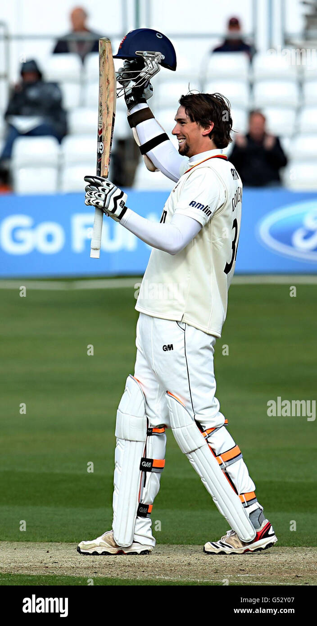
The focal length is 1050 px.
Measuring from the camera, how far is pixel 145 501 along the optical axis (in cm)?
539

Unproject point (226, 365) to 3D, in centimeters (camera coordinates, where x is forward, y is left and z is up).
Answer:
(1129, -73, -56)

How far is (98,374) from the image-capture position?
11.0m

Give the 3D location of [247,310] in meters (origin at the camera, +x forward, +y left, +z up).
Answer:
(13.66, -1.15, 0.03)

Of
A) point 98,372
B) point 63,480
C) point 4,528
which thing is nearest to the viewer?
point 4,528

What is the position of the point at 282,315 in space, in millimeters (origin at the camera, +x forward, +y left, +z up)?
(13445, -1577, -26)

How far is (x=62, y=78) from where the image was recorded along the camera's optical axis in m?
17.9

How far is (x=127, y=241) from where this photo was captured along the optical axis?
14.3 m

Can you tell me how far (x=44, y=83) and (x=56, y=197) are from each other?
316cm

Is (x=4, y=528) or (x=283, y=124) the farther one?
(x=283, y=124)

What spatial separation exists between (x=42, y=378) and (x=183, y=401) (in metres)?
5.78

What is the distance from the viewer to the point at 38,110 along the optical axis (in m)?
16.8

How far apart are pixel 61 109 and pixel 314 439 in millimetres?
9919

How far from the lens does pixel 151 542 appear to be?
5.42m

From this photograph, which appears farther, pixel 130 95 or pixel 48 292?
pixel 48 292

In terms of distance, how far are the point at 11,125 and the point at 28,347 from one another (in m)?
5.81

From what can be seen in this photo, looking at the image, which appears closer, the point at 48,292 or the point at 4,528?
the point at 4,528

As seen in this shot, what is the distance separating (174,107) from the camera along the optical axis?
1714 cm

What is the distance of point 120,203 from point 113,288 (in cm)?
975

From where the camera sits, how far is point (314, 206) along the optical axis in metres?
14.1

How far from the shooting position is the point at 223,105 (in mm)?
5336

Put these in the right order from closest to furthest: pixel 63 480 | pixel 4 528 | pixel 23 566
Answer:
pixel 23 566 < pixel 4 528 < pixel 63 480

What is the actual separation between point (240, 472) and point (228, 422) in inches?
147
